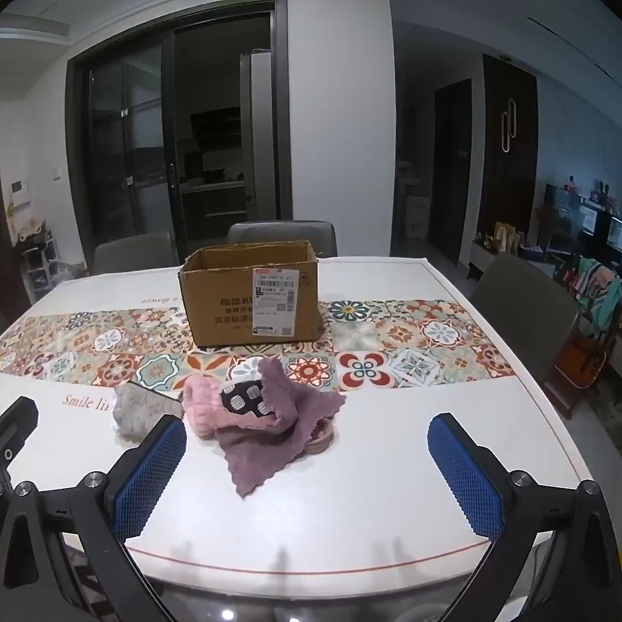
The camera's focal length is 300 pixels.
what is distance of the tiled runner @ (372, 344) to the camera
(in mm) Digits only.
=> 526
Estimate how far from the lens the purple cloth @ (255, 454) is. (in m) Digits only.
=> 0.323
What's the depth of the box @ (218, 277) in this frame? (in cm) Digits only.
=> 45.1
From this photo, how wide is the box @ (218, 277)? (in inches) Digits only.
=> 8.9
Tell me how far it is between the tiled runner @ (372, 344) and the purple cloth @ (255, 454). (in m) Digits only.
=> 0.297
